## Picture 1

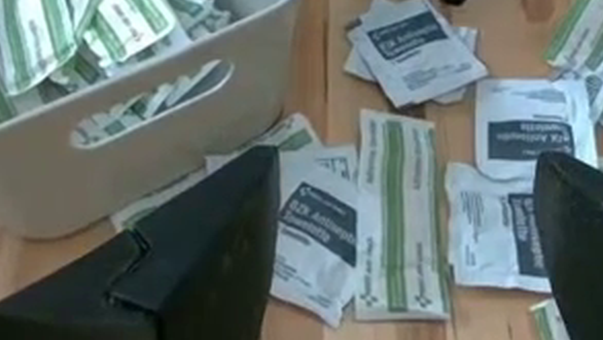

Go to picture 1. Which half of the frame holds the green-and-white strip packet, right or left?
Right
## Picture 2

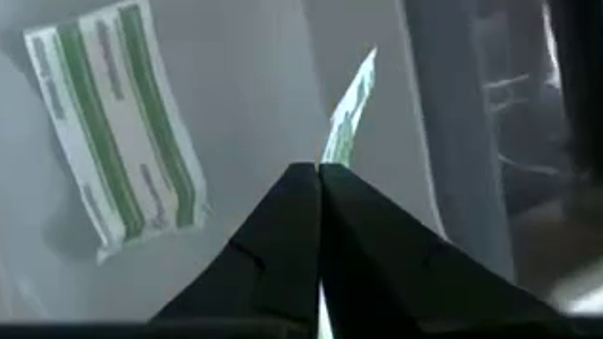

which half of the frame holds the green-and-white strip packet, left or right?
Left
